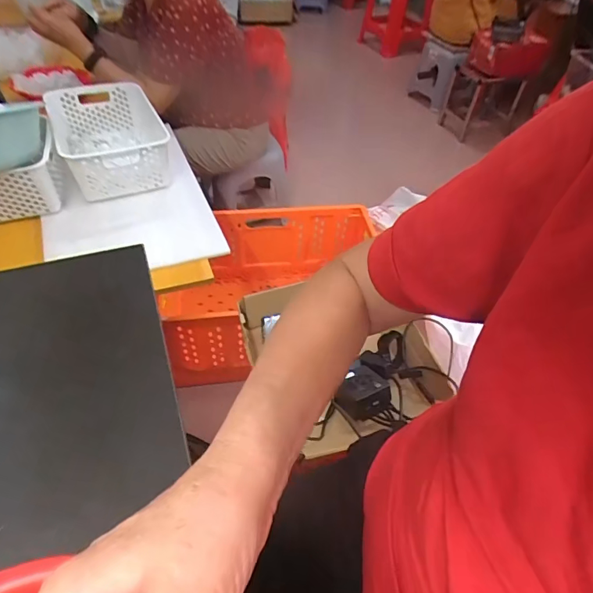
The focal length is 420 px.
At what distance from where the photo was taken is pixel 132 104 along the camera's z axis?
39.51 inches

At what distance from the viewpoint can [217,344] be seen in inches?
40.88

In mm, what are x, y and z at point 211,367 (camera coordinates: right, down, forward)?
(-223, 188, 1107)

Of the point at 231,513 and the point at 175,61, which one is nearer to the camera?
the point at 231,513

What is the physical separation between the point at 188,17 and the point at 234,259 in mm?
658

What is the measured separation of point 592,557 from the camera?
203 mm

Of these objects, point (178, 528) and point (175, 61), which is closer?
point (178, 528)

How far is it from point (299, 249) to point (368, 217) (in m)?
0.245

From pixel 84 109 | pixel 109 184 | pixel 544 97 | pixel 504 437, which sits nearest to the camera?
pixel 504 437

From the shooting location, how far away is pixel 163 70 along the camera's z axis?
3.560ft

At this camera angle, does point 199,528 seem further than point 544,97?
No

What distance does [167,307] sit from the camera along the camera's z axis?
4.277ft

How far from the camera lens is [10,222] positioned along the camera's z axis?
32.08 inches

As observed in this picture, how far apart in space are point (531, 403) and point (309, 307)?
0.148m

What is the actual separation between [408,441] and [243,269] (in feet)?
3.616

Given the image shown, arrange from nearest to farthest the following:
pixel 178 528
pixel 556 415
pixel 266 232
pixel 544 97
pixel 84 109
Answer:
pixel 178 528
pixel 556 415
pixel 84 109
pixel 266 232
pixel 544 97

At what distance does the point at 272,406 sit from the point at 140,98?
98.4cm

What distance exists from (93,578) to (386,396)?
2.012ft

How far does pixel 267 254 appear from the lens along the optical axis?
1.374 metres

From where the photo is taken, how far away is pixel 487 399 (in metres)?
0.258

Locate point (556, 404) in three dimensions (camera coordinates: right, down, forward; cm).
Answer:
(13.6, 5.7, 22.0)

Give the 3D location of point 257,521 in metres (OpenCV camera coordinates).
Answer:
(-0.016, 0.092, 0.172)

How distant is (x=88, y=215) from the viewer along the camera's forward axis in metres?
0.850
